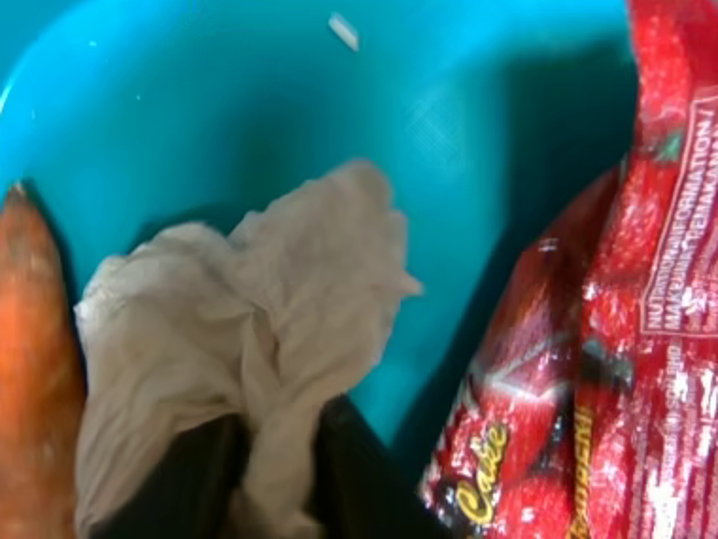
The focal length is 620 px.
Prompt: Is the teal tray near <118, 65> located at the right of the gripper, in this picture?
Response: No

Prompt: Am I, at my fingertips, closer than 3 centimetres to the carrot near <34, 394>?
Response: No

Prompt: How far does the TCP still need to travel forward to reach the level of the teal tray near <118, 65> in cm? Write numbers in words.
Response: Four centimetres

